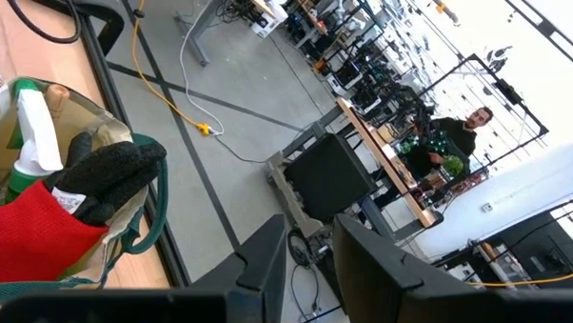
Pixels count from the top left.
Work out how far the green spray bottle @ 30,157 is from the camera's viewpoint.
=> around 0.233 m
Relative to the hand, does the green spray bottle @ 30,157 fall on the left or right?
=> left
